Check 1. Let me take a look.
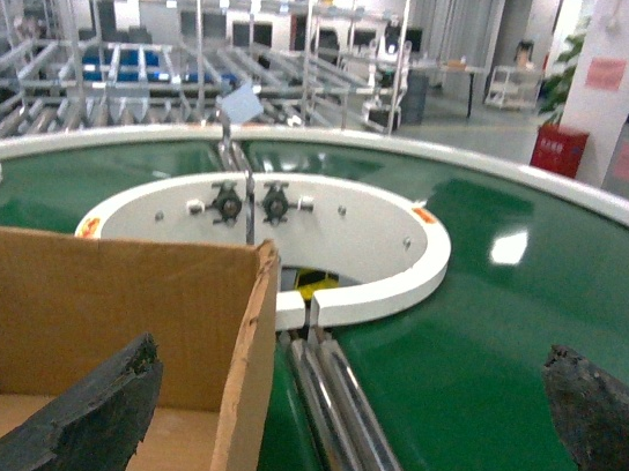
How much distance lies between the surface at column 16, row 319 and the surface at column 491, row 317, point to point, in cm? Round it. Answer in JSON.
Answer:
{"value_cm": 60}
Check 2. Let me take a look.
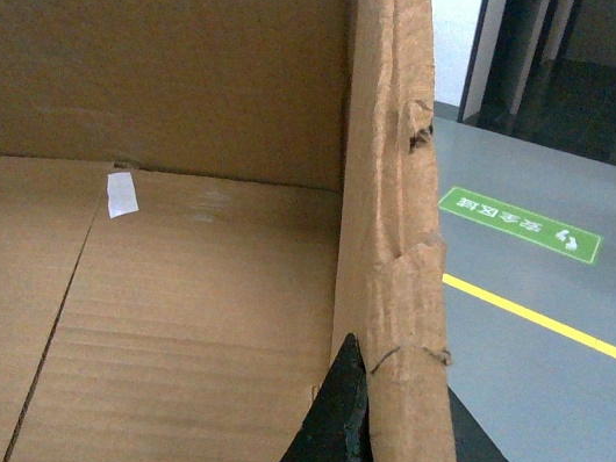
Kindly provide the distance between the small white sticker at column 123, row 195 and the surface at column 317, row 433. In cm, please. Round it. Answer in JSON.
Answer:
{"value_cm": 27}
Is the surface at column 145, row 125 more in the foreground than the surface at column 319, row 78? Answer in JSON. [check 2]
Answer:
{"value": false}
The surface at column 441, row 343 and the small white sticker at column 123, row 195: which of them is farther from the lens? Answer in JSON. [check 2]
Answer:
{"value": "small white sticker at column 123, row 195"}
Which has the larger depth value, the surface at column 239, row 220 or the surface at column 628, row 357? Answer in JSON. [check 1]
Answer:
{"value": "surface at column 239, row 220"}
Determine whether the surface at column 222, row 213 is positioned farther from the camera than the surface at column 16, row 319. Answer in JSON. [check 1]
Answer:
{"value": true}
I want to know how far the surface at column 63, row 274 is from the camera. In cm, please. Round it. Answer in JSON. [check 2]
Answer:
{"value_cm": 28}
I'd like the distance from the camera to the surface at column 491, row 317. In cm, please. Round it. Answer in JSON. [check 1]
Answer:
{"value_cm": 69}
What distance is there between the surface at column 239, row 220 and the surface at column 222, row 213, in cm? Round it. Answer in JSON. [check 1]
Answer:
{"value_cm": 5}
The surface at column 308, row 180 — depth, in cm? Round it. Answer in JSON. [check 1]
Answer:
{"value_cm": 107}
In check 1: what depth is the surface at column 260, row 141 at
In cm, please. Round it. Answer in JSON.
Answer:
{"value_cm": 148}
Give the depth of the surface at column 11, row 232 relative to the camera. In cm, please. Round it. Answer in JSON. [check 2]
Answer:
{"value_cm": 29}
